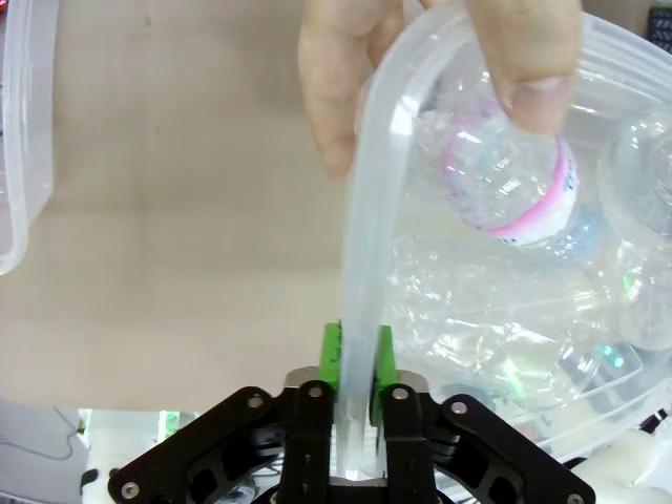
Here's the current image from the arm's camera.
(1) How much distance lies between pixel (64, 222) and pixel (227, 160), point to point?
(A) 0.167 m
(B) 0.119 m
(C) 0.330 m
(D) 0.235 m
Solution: (A) 0.167 m
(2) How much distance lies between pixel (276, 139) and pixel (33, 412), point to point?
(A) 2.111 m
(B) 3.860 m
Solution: (A) 2.111 m
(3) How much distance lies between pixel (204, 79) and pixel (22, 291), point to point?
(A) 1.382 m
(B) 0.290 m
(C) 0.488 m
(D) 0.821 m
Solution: (B) 0.290 m
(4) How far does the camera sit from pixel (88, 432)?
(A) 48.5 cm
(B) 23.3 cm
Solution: (A) 48.5 cm
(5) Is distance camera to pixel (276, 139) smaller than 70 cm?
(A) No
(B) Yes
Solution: (B) Yes
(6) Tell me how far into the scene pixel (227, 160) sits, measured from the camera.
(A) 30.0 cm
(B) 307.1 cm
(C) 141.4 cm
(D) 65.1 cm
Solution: (A) 30.0 cm
